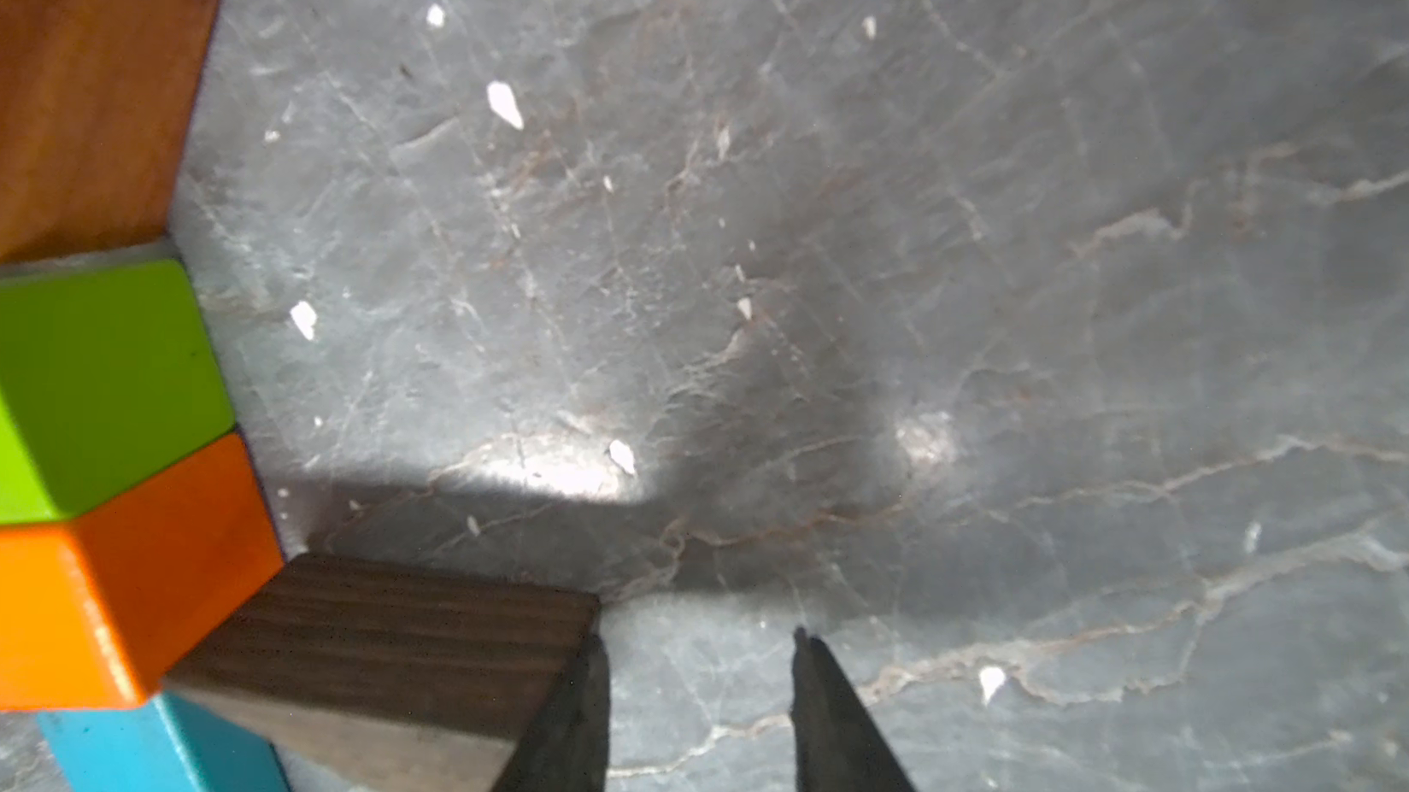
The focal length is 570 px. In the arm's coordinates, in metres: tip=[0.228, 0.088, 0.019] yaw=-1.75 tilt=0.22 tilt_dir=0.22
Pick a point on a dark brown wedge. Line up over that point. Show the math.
Dark brown wedge: at (381, 646)
Spot straight below the gripper: (719, 606)
Error right in the image ≈ -0.055 m
Error up in the image ≈ 0.001 m
Image right, in the arm's axes = (cos(yaw), sin(yaw)) = (cos(-1.75), sin(-1.75)) = (-0.178, -0.984)
Image up, in the arm's axes = (-sin(yaw), cos(yaw)) = (0.984, -0.178)
Move = error right × image right + error up × image up = -0.055 × (-0.178, -0.984) + 0.001 × (0.984, -0.178) = (0.011, 0.054) m
Target = tip + move = (0.228, 0.088) + (0.011, 0.054) = (0.239, 0.142) m
Length of the move = √(0.011² + 0.054²) = 0.055 m
Already lined up (within 0.02 m)? 0.055 ≥ 0.02, so no
